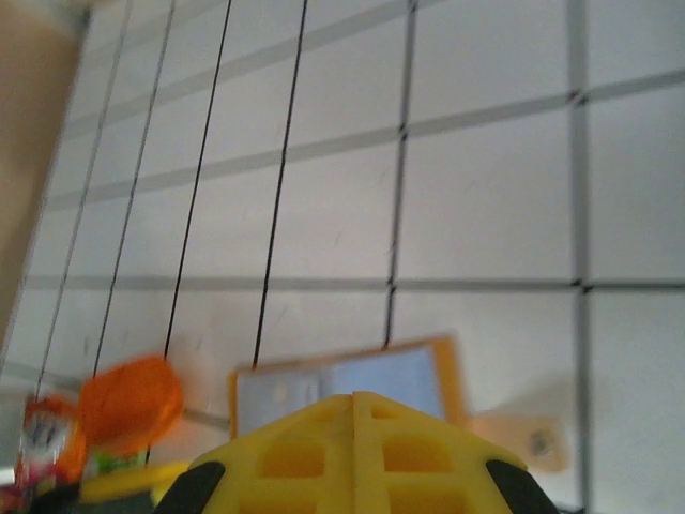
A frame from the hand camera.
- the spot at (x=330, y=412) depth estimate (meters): 0.081
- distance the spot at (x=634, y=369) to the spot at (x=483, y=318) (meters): 0.068
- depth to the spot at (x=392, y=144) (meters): 0.275
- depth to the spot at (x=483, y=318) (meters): 0.219
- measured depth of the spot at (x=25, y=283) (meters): 0.517
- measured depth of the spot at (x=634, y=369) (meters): 0.181
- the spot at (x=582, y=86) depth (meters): 0.219
